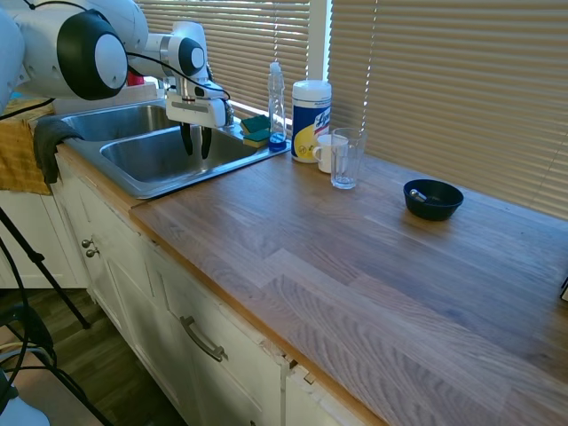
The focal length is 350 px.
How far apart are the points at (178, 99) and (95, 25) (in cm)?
54.3
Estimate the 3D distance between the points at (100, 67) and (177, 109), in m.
0.558
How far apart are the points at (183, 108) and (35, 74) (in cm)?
54.4
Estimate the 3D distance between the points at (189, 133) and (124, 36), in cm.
45.1
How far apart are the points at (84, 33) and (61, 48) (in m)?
0.033
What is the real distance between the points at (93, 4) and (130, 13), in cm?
7.7
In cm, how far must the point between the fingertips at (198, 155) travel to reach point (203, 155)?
3.6
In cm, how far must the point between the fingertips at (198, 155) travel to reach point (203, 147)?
5.0
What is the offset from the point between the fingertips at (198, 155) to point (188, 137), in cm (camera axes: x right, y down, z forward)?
-2.4, -5.1, -1.7
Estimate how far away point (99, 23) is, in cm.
44.3
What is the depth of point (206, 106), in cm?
92.2
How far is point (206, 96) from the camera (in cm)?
88.9
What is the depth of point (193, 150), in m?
1.044
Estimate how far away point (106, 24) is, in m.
0.452
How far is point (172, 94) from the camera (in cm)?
97.7
